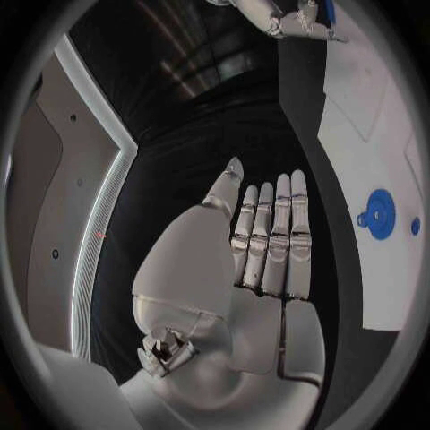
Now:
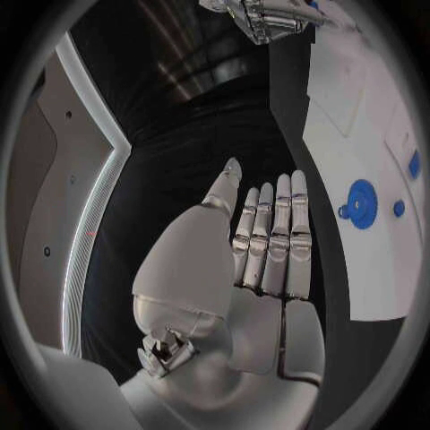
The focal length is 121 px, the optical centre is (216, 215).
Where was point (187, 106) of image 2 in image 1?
[193, 103]
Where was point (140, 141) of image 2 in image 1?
[146, 141]
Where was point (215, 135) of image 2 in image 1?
[222, 133]
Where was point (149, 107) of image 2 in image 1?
[154, 107]
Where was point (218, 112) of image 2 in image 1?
[224, 109]
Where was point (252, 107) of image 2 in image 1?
[259, 103]
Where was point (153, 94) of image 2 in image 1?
[158, 93]
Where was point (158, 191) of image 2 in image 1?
[165, 191]
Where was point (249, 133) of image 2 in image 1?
[257, 129]
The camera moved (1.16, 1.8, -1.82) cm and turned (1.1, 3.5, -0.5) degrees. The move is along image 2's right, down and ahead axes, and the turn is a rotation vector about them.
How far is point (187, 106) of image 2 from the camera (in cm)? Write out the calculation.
In image 1: (193, 103)
Lens distortion: too large to triangulate
Depth ≈ 115.1 cm
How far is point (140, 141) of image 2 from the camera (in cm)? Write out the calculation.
In image 1: (146, 141)
Lens distortion: too large to triangulate
Depth ≈ 147.6 cm
